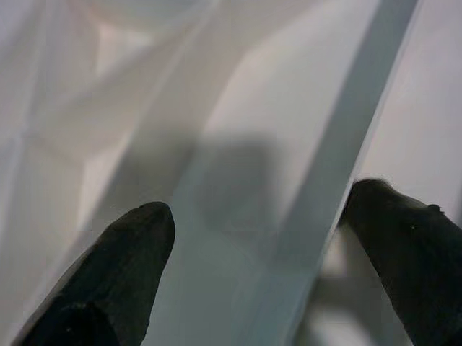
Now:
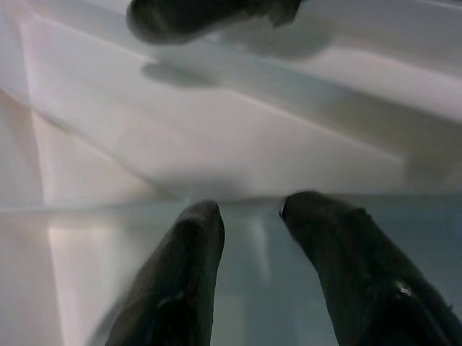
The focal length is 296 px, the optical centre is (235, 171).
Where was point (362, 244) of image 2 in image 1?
on the gripper
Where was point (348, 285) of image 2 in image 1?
on the gripper
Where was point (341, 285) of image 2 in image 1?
on the gripper
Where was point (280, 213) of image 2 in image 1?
on the gripper
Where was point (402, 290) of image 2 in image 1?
on the gripper
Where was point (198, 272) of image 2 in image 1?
on the gripper
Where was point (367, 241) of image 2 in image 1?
on the gripper
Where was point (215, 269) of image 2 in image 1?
on the gripper
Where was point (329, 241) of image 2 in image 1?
on the gripper
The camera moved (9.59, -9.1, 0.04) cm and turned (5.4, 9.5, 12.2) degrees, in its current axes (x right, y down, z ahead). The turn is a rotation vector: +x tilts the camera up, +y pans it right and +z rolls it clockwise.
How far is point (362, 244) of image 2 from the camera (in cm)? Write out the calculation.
Match in image 1: it moves with the camera, so can't triangulate
Depth ≈ 6.5 cm
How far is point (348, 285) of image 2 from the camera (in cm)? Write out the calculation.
Match in image 1: it moves with the camera, so can't triangulate
Depth ≈ 6.6 cm
